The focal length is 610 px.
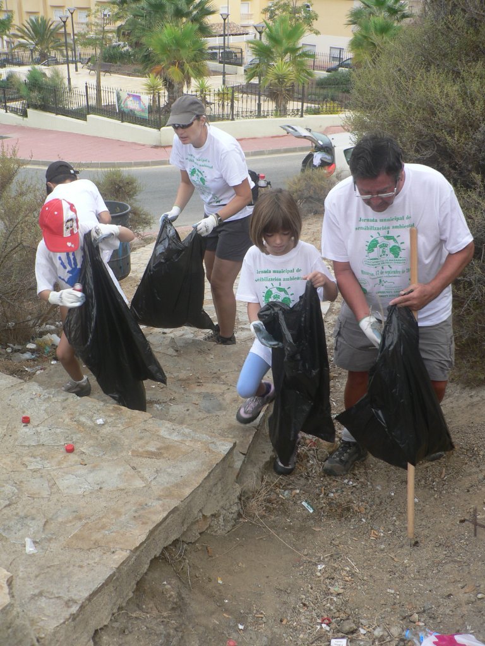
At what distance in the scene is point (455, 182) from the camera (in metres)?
4.48

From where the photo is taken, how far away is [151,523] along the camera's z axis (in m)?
2.25

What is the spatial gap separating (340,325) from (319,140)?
7.95 meters

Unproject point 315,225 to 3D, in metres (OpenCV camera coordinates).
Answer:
(1.00, -1.33, 8.35)

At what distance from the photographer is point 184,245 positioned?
399 cm

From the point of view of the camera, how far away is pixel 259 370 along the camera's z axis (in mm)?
3168

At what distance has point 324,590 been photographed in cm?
246

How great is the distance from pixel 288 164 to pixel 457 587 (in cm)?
1344

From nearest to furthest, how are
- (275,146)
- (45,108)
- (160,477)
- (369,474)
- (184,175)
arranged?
1. (160,477)
2. (369,474)
3. (184,175)
4. (275,146)
5. (45,108)

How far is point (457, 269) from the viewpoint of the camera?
2.62 metres

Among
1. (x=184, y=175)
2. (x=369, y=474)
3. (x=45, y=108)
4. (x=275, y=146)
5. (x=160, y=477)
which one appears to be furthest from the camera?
(x=45, y=108)

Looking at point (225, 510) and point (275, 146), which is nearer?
point (225, 510)

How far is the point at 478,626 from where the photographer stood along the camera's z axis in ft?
7.28

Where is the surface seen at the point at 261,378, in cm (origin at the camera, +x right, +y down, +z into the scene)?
(10, 29, 320)

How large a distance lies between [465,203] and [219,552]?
2758 millimetres

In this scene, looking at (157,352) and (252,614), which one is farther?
(157,352)

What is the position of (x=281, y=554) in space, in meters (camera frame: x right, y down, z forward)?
(0.17, 1.01, 2.66)

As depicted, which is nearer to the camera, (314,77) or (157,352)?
(157,352)

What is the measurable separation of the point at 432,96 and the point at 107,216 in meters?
2.60

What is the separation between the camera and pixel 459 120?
4.40 meters

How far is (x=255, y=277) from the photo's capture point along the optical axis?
305cm

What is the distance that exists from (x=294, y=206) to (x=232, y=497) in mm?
1387

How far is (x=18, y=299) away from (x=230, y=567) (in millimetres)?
2912
